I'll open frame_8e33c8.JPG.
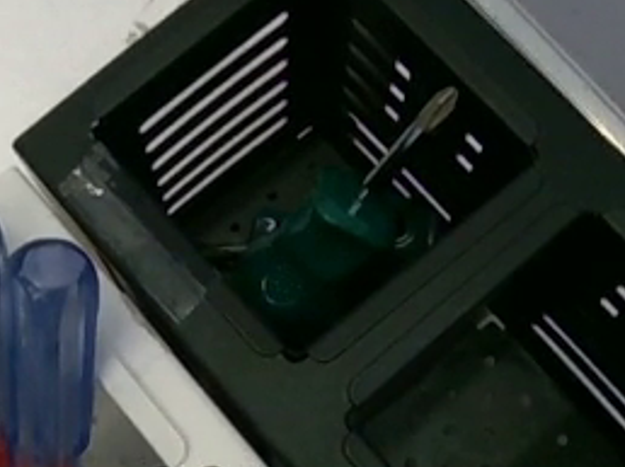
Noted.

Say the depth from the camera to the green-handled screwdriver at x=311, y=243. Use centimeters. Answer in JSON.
{"estimate_cm": 25.4}

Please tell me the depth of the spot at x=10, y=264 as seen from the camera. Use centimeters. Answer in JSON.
{"estimate_cm": 18.5}

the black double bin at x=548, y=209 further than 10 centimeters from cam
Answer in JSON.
{"estimate": true}

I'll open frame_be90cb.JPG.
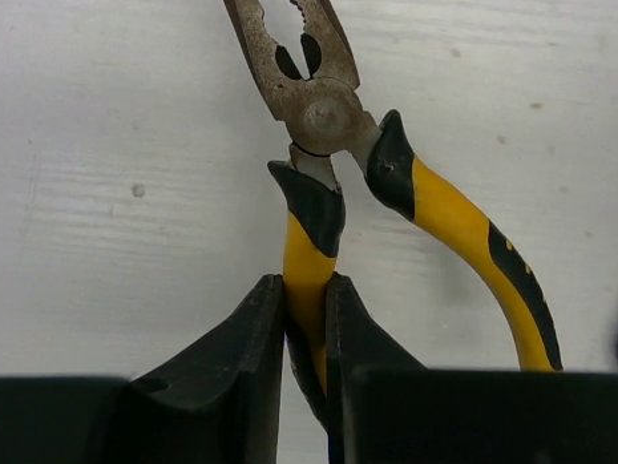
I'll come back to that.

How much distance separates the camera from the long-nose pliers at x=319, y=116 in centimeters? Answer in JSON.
{"estimate_cm": 12.2}

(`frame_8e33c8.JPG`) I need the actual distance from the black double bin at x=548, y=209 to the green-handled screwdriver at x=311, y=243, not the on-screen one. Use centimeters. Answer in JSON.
{"estimate_cm": 6.2}

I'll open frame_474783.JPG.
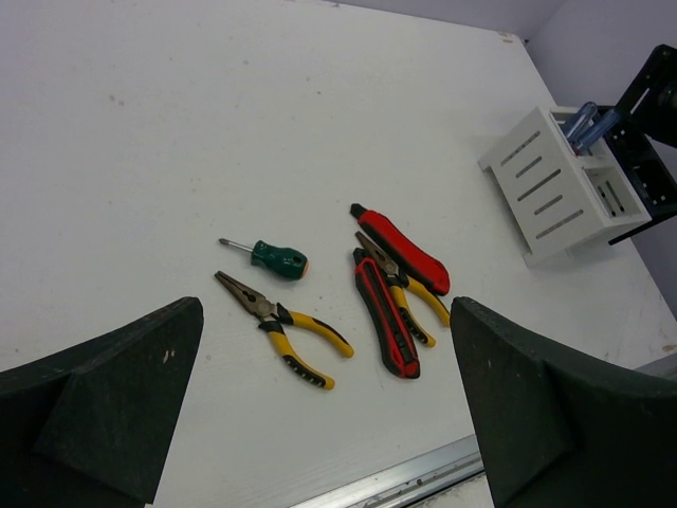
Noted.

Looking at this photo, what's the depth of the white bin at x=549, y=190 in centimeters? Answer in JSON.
{"estimate_cm": 55.2}

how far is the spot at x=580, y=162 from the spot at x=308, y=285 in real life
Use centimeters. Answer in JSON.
{"estimate_cm": 38.2}

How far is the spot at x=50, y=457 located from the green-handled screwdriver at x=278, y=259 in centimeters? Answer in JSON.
{"estimate_cm": 35.8}

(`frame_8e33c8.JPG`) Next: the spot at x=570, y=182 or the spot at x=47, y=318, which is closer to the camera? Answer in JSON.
{"estimate": "spot at x=47, y=318"}

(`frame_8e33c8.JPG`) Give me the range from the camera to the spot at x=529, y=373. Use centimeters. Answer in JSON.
{"estimate_cm": 31.8}

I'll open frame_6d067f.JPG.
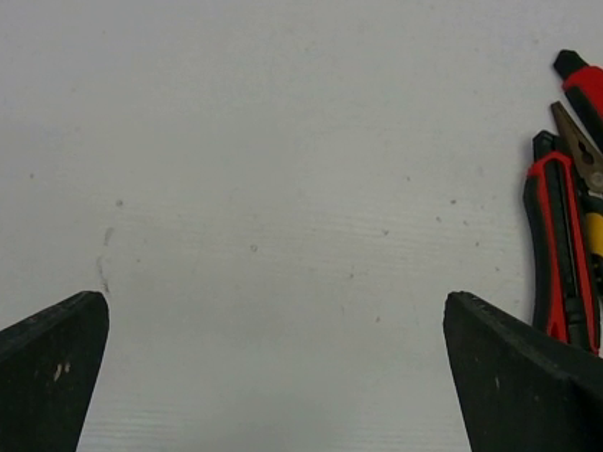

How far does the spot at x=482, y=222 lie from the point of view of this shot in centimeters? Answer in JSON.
{"estimate_cm": 36.8}

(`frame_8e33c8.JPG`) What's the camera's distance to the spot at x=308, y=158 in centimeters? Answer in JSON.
{"estimate_cm": 33.9}

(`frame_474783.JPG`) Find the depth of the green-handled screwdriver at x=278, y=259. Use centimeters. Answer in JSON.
{"estimate_cm": 42.9}

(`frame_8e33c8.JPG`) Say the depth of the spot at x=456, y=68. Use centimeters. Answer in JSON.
{"estimate_cm": 23.6}

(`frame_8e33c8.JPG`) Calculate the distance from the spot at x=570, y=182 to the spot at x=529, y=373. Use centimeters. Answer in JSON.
{"estimate_cm": 10.8}

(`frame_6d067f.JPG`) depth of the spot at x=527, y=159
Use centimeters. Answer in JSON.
{"estimate_cm": 37.9}

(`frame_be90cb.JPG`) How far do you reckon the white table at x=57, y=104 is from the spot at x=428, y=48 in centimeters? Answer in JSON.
{"estimate_cm": 11.7}

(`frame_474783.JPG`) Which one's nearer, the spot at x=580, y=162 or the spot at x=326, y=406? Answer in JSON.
{"estimate": "spot at x=326, y=406"}

